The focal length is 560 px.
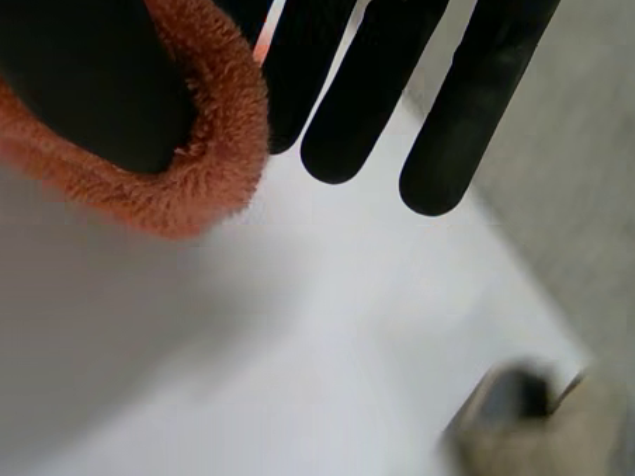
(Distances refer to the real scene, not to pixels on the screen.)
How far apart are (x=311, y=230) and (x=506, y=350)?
21.4cm

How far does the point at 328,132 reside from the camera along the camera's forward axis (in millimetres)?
131

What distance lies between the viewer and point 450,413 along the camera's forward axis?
0.30 meters

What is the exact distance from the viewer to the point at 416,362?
304mm

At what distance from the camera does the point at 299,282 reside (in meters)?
0.26

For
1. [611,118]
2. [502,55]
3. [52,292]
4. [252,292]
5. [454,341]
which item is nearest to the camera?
[502,55]

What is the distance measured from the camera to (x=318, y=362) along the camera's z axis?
0.775 ft

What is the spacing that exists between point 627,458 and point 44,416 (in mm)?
295

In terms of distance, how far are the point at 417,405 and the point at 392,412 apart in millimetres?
26

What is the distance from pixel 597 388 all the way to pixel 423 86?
38.2cm

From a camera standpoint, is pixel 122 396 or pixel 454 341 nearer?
pixel 122 396

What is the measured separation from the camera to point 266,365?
0.690ft

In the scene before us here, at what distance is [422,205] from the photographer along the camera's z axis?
4.98 inches

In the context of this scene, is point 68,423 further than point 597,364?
No

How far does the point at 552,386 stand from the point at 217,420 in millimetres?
229

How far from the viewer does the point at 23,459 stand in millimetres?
127

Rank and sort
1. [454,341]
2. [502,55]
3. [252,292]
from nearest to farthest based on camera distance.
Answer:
[502,55]
[252,292]
[454,341]

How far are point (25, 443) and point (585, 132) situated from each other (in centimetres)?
57.5

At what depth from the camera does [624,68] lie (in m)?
0.54

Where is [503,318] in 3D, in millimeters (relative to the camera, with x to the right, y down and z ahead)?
(149, 64, 470)

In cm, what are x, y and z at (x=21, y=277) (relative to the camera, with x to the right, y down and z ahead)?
(-8.3, 1.1, 14.9)

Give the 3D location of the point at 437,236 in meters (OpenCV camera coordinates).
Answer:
(0.094, -0.002, 0.452)

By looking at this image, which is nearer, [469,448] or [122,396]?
[122,396]
